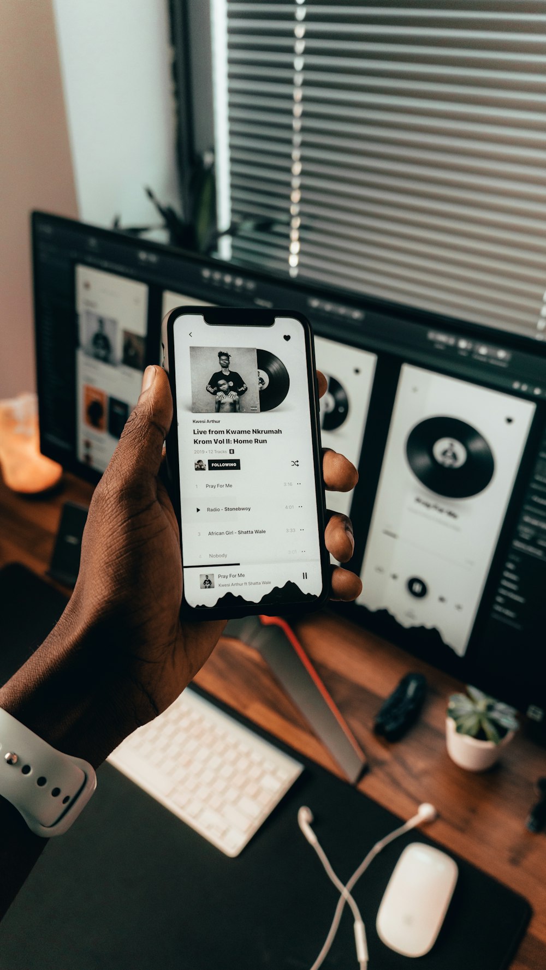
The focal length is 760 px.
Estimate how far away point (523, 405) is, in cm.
66.6
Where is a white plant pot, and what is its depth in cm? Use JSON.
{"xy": [472, 749], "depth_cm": 76.4}
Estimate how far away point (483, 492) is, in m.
0.704
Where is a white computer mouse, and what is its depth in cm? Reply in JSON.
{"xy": [416, 899], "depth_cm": 66.0}
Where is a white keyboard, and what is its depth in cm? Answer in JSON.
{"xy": [207, 771], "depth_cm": 75.8}
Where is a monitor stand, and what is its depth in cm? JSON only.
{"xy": [302, 686], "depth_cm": 85.1}
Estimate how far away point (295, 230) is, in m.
1.191
